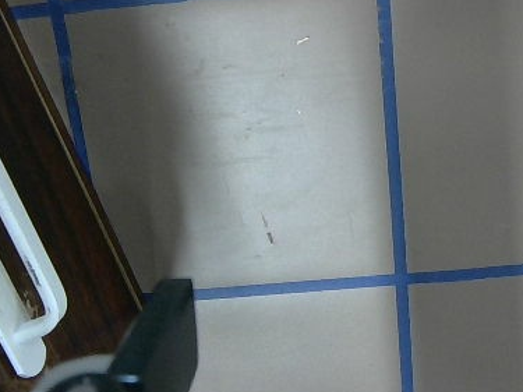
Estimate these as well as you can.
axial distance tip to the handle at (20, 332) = 17.1 cm
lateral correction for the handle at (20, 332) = left
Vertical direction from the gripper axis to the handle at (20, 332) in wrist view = down
